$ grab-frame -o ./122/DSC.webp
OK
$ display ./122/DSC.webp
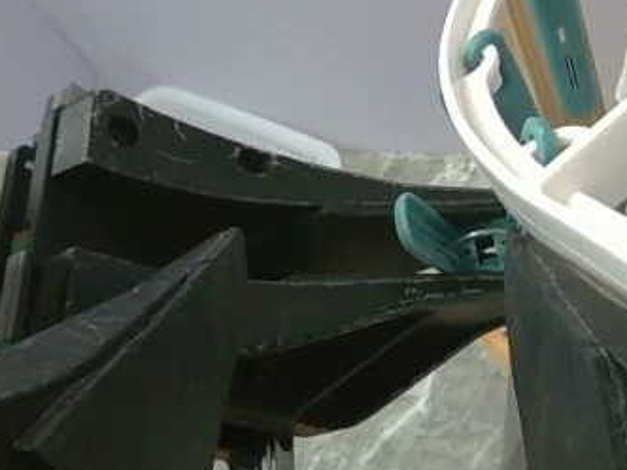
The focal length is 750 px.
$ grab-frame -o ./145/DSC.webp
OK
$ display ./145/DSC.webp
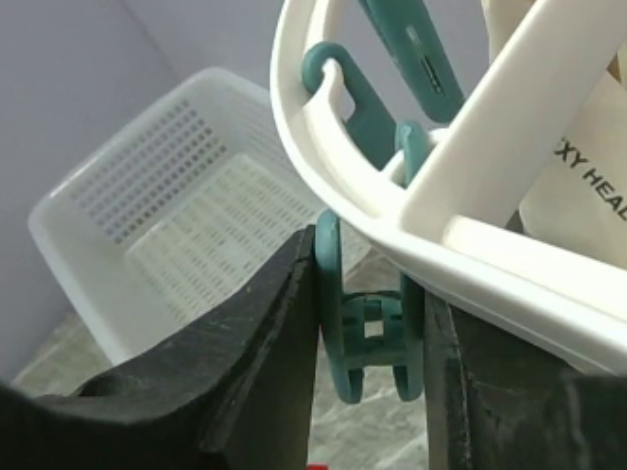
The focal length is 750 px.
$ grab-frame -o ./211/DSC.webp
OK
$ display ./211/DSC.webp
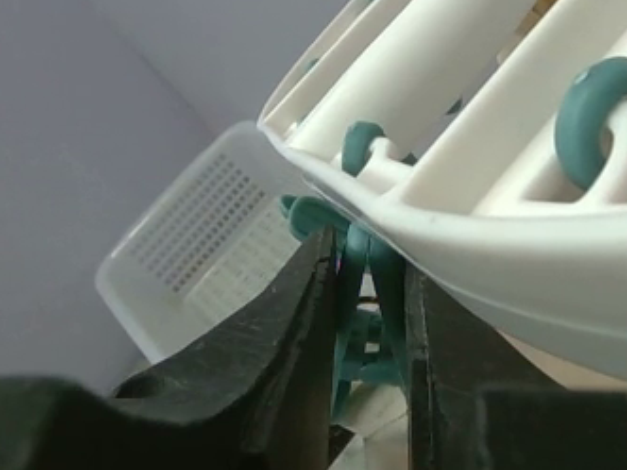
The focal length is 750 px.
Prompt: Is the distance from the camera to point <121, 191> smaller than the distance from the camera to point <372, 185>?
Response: no

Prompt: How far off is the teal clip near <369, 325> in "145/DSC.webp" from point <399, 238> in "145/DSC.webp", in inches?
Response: approximately 1.3in

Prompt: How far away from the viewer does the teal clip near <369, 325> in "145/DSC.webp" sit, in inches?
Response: approximately 5.5in

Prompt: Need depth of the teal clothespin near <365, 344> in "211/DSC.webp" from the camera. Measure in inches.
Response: approximately 5.7in

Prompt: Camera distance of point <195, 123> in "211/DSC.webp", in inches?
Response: approximately 38.9in

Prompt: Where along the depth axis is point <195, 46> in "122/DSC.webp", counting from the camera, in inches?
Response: approximately 31.0in

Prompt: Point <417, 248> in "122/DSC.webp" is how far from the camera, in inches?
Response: approximately 7.0in

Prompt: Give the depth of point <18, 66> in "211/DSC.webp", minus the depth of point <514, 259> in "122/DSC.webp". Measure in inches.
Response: 27.5in

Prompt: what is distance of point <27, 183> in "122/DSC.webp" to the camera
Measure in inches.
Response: approximately 7.0in

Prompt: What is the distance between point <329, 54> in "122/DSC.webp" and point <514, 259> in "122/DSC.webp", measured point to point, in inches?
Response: approximately 23.7in

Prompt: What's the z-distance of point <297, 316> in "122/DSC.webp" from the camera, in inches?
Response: approximately 6.7in

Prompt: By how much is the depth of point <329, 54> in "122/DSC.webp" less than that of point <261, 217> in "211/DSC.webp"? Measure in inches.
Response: 9.5in

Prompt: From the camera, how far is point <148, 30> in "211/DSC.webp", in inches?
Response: approximately 33.9in

